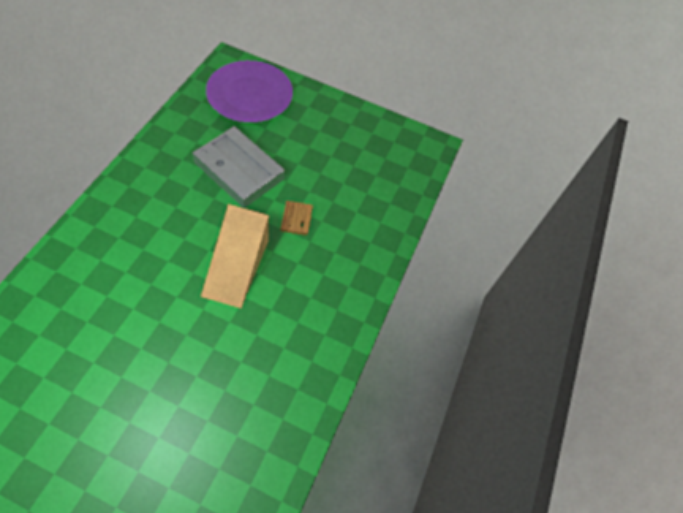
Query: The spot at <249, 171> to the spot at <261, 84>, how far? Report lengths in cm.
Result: 28cm
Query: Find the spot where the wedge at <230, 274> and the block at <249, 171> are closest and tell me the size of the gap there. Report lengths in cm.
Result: 6cm
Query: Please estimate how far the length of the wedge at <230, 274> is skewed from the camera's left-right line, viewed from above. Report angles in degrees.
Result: 75°
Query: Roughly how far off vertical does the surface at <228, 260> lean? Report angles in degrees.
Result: 60°
